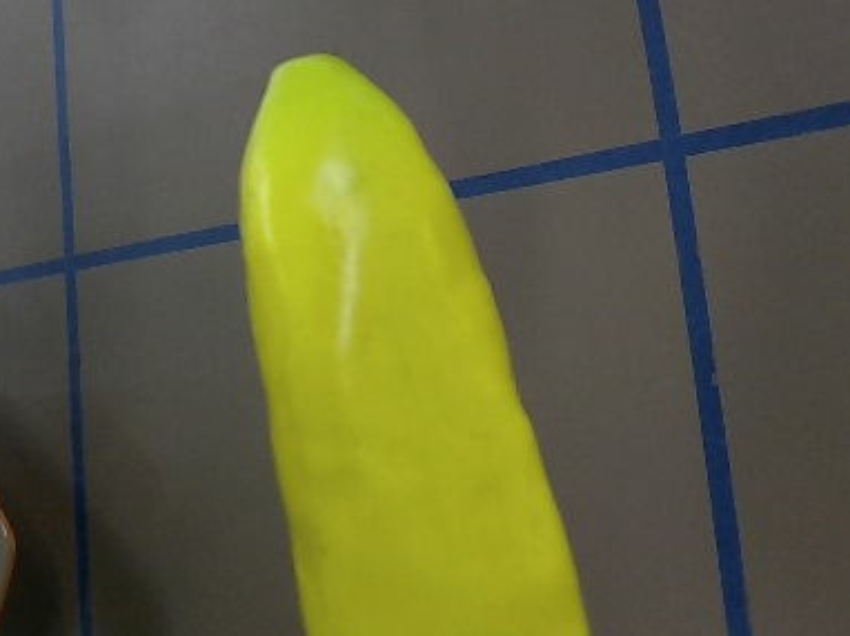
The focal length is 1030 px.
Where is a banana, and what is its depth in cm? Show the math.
Pixel: (437, 579)
Edge pixels: (272, 434), (513, 379)
Apparent span = √((513 - 272)² + (434 - 379)²) = 247 px
True span ≈ 3.4 cm
Distance = focal length · true span / apparent span = 1030 · 3.4 / 247 = 14.2 cm
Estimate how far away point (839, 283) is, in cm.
41.7
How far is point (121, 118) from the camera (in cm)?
65.7
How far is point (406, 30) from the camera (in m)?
0.544
